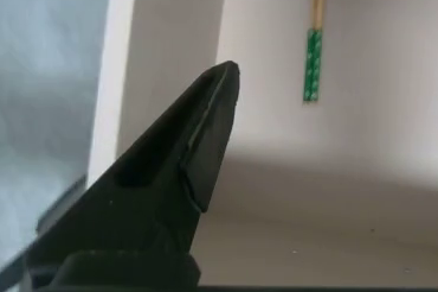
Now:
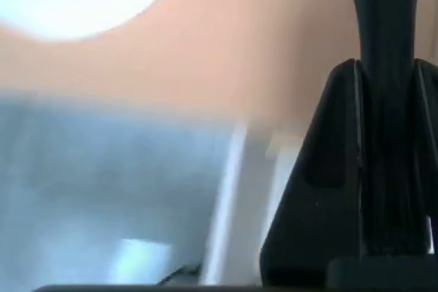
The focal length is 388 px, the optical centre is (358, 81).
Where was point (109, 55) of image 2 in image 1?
out of view
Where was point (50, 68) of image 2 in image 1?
out of view
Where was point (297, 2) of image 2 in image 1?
out of view
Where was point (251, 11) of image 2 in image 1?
out of view
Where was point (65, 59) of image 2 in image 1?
out of view
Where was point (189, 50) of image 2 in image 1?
out of view
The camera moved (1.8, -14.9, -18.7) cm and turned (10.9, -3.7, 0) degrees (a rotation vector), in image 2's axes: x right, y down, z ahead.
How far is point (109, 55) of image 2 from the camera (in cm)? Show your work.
Same point in image 1: out of view, so can't triangulate
Depth by eye ≈ 21.6 cm
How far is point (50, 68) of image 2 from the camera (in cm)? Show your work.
Same point in image 1: out of view, so can't triangulate
Depth by eye ≈ 21.9 cm
